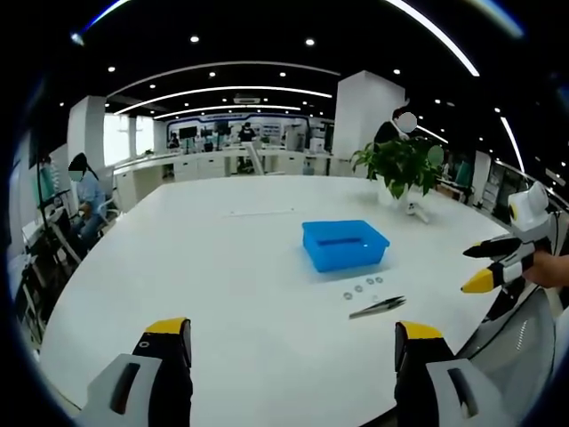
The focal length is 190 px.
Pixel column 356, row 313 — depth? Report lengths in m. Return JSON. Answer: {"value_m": 0.269}
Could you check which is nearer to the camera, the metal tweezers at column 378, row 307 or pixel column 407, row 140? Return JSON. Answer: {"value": "metal tweezers at column 378, row 307"}
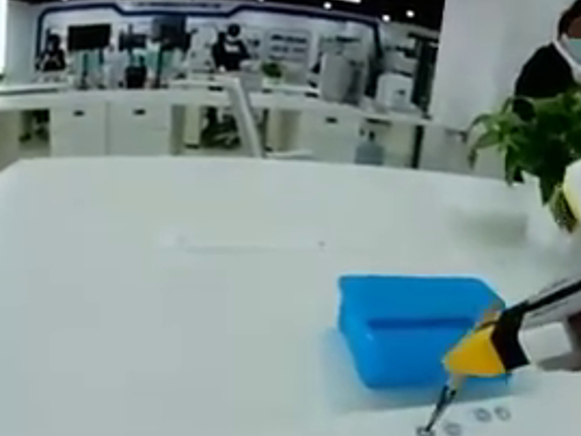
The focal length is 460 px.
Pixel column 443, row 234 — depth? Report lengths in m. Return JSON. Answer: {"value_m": 0.762}
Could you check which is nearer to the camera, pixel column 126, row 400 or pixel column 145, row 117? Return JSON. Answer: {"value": "pixel column 126, row 400"}
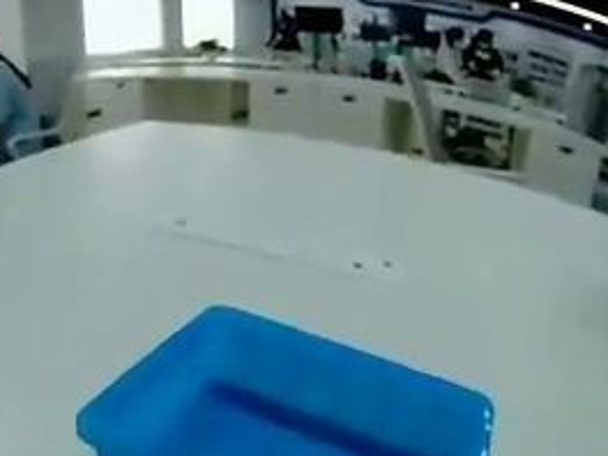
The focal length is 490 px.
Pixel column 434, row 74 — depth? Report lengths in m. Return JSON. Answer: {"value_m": 4.659}
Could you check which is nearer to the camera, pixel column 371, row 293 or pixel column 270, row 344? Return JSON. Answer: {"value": "pixel column 270, row 344"}
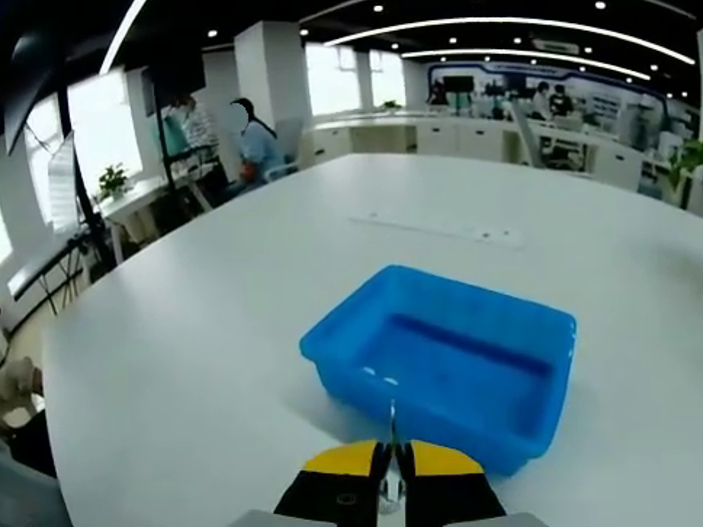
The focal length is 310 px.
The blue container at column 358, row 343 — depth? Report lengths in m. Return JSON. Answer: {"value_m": 0.252}
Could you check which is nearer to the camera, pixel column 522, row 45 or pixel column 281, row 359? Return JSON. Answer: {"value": "pixel column 281, row 359"}
